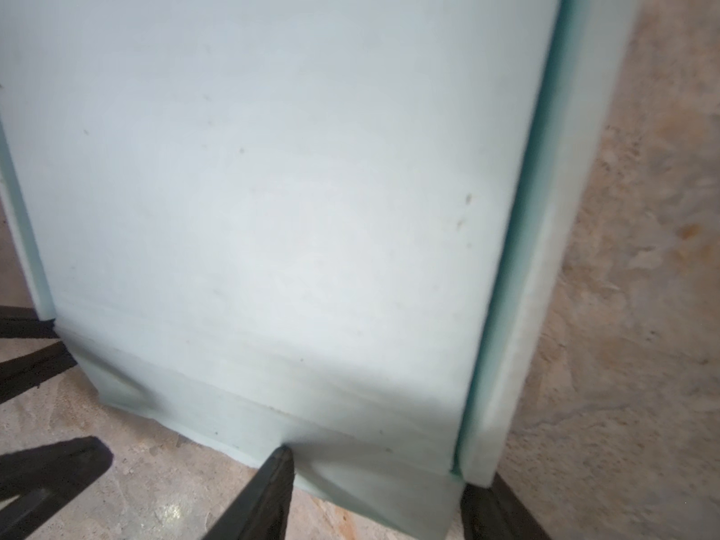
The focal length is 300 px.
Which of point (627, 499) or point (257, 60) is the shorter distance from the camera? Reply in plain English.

Measured from the camera, the closer of point (627, 499) and point (257, 60) is point (257, 60).

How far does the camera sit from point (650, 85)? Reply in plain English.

As far as I can tell, point (650, 85) is 9.4 cm from the camera.

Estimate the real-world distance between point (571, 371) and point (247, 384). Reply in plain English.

Point (571, 371) and point (247, 384) are 10.0 cm apart.

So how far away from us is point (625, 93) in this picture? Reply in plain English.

The distance between the lens and point (625, 93) is 9.6 cm.

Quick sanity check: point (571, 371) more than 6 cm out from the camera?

Yes.

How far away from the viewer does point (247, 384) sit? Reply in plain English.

Point (247, 384) appears at a camera distance of 8.2 cm.

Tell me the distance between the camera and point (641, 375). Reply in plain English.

From the viewpoint of this photo, point (641, 375) is 8.8 cm away.

